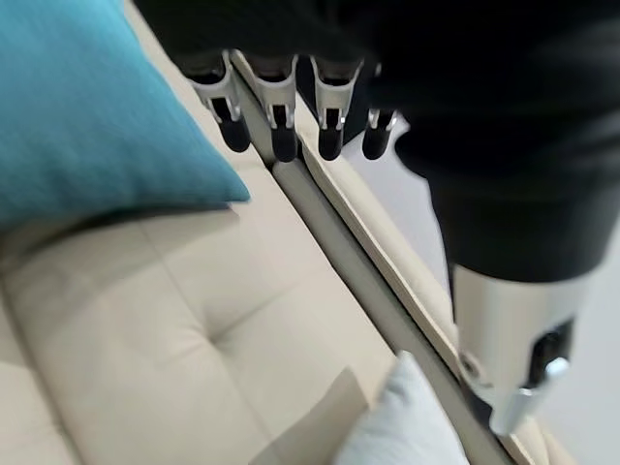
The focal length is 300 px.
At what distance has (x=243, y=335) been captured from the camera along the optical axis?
440 millimetres

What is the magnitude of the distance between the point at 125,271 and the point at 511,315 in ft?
1.47

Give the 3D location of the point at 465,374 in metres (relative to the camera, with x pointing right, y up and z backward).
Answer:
(0.061, -0.052, -0.126)

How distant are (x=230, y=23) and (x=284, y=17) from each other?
0.01 m

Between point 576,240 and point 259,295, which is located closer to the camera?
point 576,240

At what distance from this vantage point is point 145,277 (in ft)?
1.36

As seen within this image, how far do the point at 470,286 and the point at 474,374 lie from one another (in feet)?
0.18

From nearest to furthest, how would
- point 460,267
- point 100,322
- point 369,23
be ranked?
point 369,23 → point 460,267 → point 100,322

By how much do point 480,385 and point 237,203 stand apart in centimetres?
52.2

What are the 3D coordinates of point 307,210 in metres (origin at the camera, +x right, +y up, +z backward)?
(-0.019, 0.083, -0.636)

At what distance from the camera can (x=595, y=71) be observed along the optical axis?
47 mm

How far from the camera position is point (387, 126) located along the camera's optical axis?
16.4cm

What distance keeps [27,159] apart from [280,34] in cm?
33.7

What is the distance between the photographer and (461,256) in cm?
8.2

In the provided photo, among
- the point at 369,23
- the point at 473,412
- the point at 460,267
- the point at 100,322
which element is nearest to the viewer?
the point at 369,23

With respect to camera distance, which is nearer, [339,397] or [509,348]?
[509,348]

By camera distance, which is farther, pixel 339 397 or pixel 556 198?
pixel 339 397

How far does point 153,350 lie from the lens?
381 mm

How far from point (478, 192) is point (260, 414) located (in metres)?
0.41

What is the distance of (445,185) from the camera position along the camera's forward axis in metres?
0.07

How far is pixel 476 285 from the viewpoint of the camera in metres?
0.09

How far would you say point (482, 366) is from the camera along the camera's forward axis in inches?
4.52

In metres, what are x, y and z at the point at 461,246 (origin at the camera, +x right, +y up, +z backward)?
(0.038, 0.001, -0.079)
